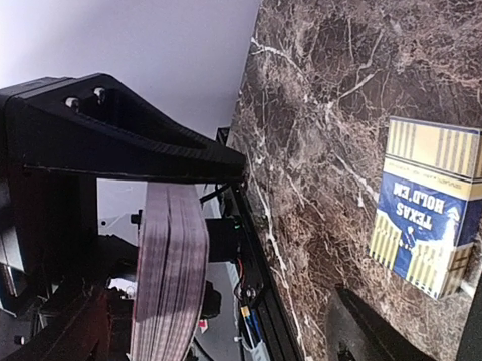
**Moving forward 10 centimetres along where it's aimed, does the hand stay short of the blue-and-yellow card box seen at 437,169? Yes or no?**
no

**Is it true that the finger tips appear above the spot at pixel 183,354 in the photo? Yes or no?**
yes

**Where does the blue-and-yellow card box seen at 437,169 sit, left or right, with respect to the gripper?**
right

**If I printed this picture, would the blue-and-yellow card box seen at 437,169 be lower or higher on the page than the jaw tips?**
higher

